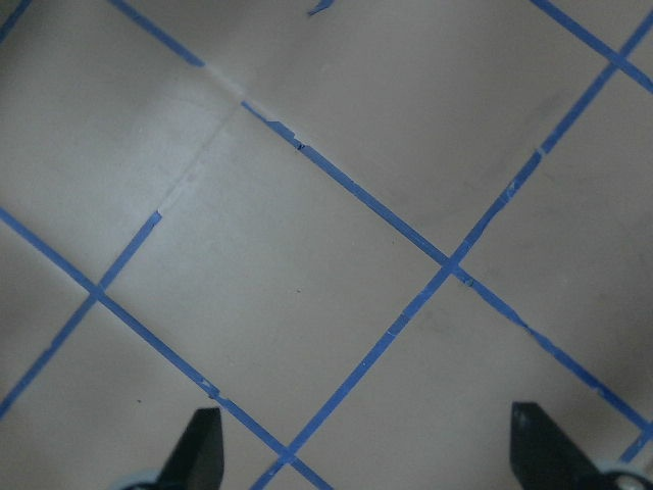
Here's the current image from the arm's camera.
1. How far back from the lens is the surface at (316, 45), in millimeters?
442 millimeters
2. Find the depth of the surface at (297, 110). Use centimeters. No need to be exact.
44 centimeters
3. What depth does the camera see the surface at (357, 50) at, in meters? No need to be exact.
0.44 meters
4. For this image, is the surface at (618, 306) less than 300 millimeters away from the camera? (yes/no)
no
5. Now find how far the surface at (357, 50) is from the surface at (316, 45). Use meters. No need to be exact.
0.04 meters
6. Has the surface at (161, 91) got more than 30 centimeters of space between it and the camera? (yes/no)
yes
